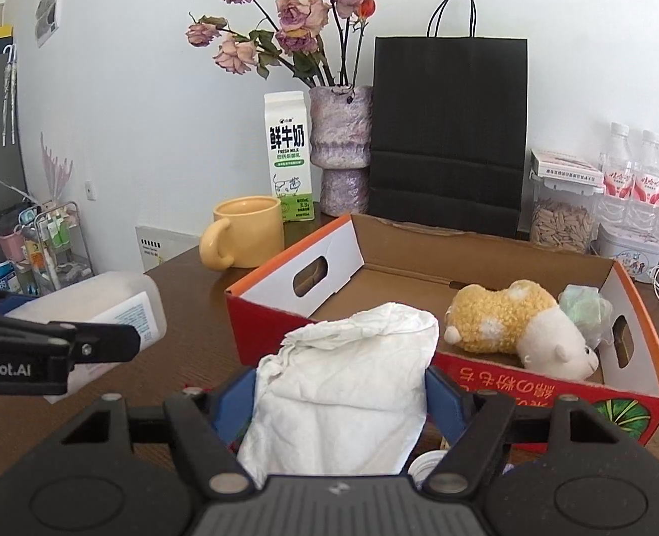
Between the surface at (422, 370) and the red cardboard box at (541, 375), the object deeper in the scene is the red cardboard box at (541, 375).
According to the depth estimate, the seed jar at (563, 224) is 47.5 centimeters from the camera.
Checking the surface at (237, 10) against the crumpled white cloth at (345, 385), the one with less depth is the crumpled white cloth at (345, 385).
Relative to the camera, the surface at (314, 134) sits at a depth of 63.3 centimeters.
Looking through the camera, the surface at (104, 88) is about 110.8 centimeters away.
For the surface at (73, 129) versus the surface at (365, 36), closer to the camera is the surface at (365, 36).
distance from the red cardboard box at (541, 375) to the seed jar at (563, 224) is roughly 39.4 centimeters
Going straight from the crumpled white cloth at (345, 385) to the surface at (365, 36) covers 70.5 centimeters.
